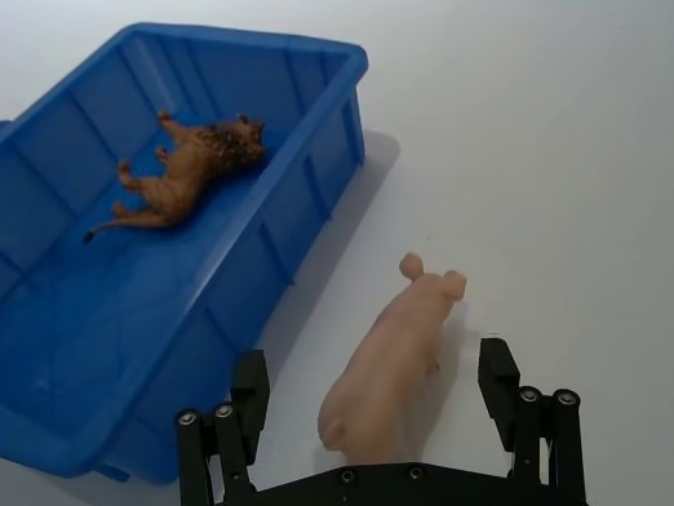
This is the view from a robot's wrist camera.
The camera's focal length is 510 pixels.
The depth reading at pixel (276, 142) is 341 mm.
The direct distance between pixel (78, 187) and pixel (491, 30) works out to 320 mm.
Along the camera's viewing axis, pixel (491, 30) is 386 mm out.
